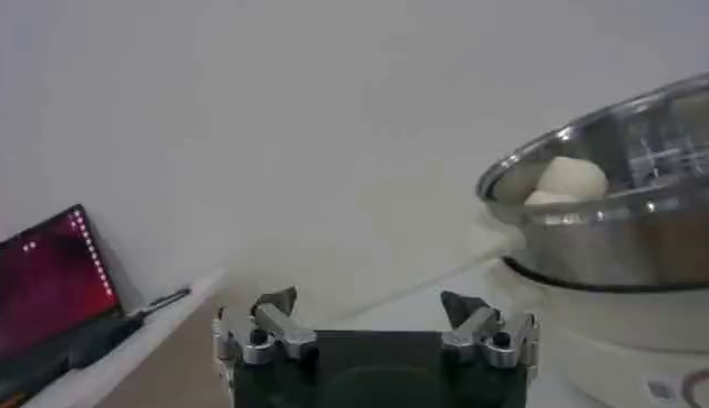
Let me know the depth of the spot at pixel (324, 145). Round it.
About 0.72 m

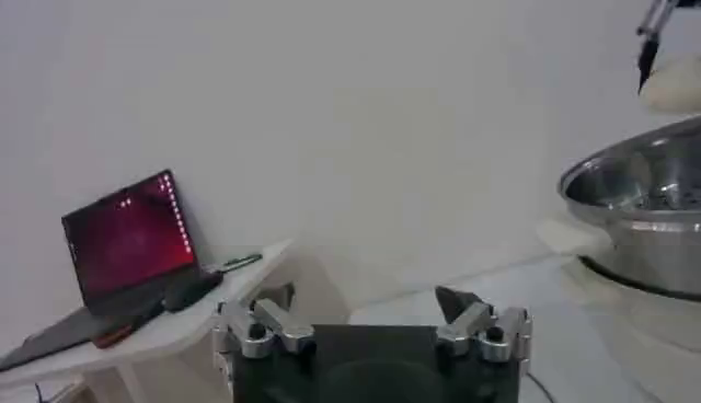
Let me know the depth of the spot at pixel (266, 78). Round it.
About 0.79 m

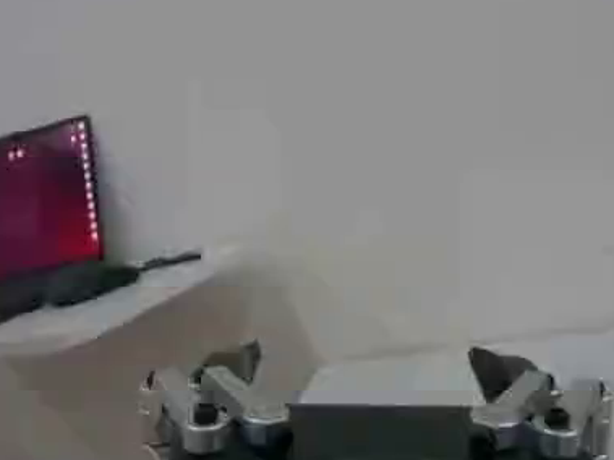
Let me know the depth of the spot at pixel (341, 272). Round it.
About 0.82 m

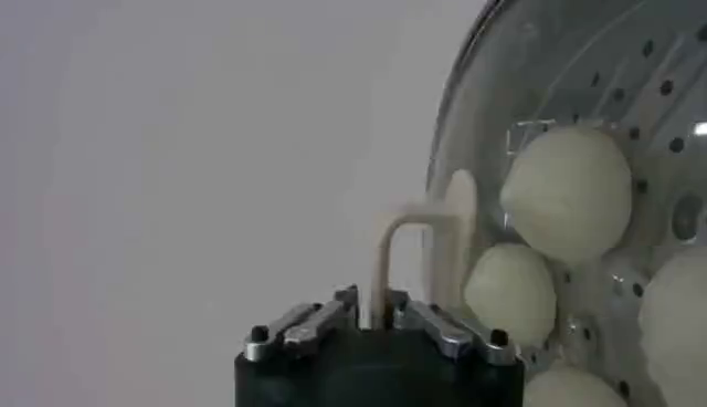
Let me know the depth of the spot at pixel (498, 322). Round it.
About 0.26 m

